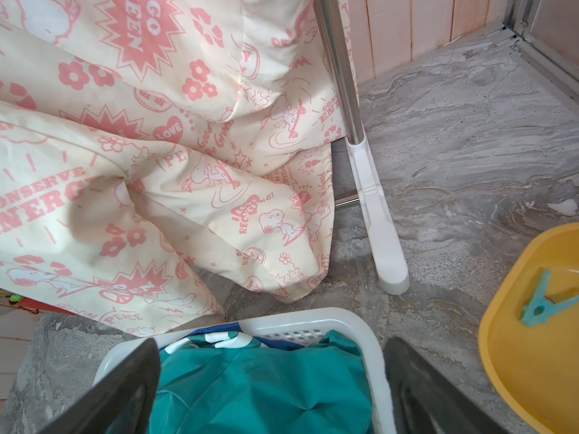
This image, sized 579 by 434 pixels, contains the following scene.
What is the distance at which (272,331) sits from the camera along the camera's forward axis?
23.7cm

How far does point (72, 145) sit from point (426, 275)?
1.167 ft

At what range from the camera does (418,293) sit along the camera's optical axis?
298 mm

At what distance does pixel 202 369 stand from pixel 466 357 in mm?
261

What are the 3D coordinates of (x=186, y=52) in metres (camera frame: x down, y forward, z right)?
(-0.121, 0.185, -0.081)

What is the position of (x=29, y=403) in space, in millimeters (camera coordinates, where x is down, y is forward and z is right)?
(371, 485, -552)

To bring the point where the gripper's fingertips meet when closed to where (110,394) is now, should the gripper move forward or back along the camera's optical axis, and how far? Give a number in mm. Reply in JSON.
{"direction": "back", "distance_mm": 31}

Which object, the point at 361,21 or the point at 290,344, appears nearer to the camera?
the point at 290,344

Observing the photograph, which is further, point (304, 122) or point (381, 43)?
point (381, 43)

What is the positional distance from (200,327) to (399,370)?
0.23 meters

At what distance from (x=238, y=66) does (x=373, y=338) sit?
0.781 feet

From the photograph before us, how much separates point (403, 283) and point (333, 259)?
0.10 m

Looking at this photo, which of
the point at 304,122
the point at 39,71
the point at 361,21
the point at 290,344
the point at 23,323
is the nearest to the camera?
the point at 39,71

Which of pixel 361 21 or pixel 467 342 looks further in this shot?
pixel 361 21

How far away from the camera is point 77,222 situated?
0.15 meters

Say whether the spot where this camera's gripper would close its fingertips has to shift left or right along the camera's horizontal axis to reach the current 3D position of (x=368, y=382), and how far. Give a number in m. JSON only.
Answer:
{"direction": "right", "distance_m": 0.068}

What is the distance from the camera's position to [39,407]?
0.47 meters

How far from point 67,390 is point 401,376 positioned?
0.66 meters

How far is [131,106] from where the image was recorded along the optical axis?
0.18 meters

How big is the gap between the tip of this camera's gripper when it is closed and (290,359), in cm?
14.9

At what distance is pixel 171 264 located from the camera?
0.701ft

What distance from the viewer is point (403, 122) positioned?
1.365 feet

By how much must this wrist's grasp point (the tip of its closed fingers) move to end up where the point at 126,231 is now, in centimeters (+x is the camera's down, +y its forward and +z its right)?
(-3.9, 8.1, -11.8)

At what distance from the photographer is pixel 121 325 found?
22.0 centimetres

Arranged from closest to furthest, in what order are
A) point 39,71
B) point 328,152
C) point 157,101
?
point 39,71 < point 157,101 < point 328,152

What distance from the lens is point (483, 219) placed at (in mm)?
307

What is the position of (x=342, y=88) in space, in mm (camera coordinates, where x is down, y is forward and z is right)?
(-141, 288, 62)
